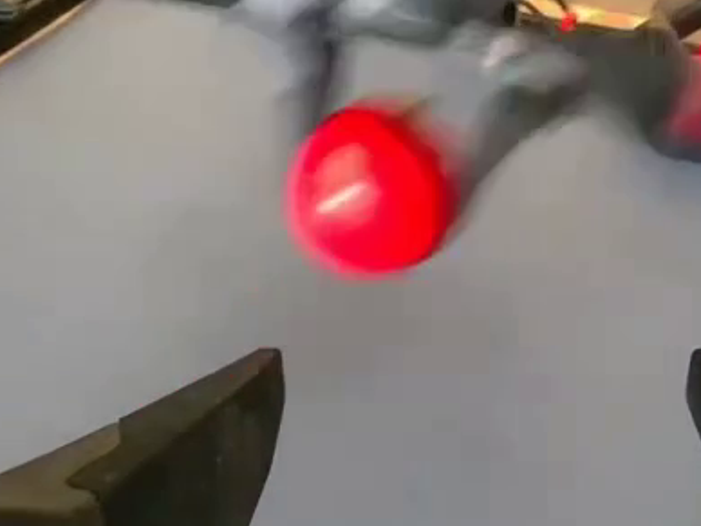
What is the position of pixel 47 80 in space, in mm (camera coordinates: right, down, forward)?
(-220, -134, 468)

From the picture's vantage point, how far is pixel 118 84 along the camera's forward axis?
18.54 inches

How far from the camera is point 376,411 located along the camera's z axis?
27.6 cm

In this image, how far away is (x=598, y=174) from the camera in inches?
16.54

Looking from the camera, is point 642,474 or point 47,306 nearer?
point 642,474

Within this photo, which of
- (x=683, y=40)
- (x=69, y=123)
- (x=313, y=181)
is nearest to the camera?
(x=313, y=181)

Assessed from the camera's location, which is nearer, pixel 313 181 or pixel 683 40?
pixel 313 181

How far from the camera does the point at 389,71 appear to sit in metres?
0.511

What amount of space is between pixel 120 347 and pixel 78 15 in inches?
14.84

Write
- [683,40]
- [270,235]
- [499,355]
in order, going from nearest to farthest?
[499,355]
[270,235]
[683,40]

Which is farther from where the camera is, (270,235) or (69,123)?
(69,123)

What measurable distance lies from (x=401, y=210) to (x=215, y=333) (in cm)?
14.9

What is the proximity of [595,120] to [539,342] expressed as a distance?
0.853 ft

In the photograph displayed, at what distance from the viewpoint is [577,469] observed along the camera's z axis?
25.5 centimetres

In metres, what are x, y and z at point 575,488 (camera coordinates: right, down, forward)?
(0.101, 0.101, 0.248)

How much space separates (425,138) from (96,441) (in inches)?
5.90

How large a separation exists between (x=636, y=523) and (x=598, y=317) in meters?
0.118

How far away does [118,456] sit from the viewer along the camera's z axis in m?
0.070

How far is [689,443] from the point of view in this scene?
0.264 meters

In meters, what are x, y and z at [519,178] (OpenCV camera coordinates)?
(0.122, -0.061, 0.411)

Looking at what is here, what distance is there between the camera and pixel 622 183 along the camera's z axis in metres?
0.414

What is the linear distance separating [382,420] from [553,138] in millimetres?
290

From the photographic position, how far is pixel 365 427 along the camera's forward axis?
0.270m
